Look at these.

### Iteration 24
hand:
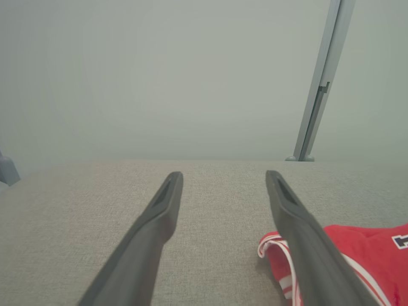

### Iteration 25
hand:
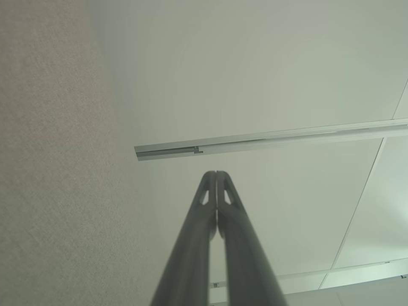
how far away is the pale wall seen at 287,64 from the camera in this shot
25.1 in.
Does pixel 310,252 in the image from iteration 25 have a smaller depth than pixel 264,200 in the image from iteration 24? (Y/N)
N.
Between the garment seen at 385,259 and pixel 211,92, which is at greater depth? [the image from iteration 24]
Pixel 211,92.
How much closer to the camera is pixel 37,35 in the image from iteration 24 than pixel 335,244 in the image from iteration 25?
19.2 in.
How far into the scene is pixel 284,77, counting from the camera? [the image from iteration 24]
24.1 in.
